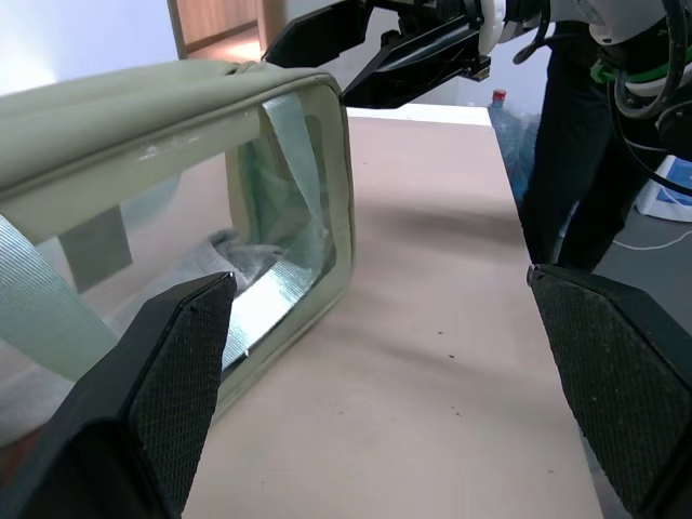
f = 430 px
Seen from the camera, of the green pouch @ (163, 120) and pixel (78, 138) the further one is the green pouch @ (163, 120).
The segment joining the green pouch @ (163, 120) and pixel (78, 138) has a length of 3 cm.
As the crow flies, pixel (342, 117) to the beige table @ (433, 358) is 16 cm.
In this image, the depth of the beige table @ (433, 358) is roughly 27 cm.
